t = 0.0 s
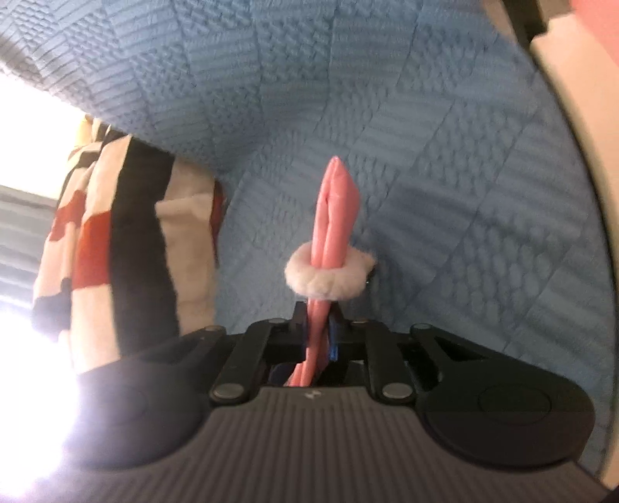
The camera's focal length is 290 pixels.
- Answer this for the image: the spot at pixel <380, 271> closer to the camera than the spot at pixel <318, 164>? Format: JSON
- {"estimate": true}
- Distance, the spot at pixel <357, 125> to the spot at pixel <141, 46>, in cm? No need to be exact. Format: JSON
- {"estimate_cm": 20}
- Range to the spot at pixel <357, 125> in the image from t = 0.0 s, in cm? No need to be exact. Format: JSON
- {"estimate_cm": 22}
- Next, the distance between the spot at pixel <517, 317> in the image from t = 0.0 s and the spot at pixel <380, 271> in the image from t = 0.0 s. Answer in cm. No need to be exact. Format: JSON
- {"estimate_cm": 9}
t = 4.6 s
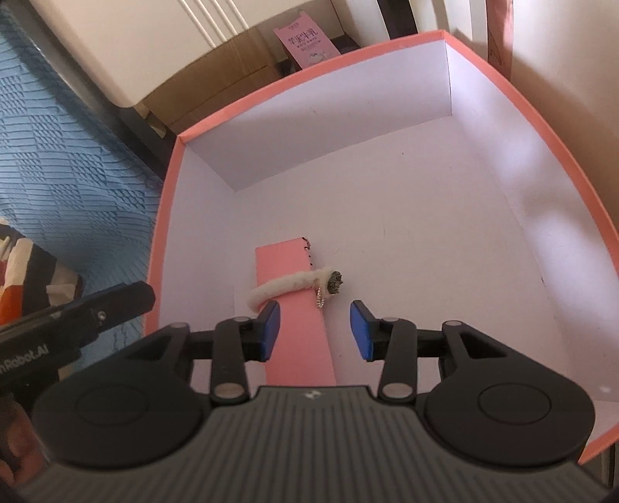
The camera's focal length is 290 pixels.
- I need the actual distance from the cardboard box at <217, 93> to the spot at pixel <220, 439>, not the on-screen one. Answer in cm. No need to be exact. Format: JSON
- {"estimate_cm": 98}
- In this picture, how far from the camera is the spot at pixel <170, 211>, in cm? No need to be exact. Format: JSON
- {"estimate_cm": 23}
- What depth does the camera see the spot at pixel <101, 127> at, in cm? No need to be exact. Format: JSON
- {"estimate_cm": 23}
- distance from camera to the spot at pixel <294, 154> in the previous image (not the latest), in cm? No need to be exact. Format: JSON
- {"estimate_cm": 27}
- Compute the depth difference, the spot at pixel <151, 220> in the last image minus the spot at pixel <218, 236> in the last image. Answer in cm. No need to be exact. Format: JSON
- {"estimate_cm": 7}
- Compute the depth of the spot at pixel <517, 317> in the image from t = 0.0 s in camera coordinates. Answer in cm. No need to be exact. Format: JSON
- {"estimate_cm": 12}
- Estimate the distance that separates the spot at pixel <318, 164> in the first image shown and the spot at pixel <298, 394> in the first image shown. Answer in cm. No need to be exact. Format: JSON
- {"estimate_cm": 21}
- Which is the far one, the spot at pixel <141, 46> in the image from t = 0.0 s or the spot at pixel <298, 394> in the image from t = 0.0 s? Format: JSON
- {"estimate": "spot at pixel <141, 46> in the image from t = 0.0 s"}
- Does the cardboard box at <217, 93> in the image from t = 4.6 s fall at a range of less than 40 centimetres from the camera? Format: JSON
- {"estimate": false}
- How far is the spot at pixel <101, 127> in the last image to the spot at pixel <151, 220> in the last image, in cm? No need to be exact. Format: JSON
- {"estimate_cm": 16}
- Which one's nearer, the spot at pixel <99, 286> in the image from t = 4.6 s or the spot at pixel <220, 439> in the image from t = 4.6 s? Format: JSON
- {"estimate": "spot at pixel <220, 439> in the image from t = 4.6 s"}
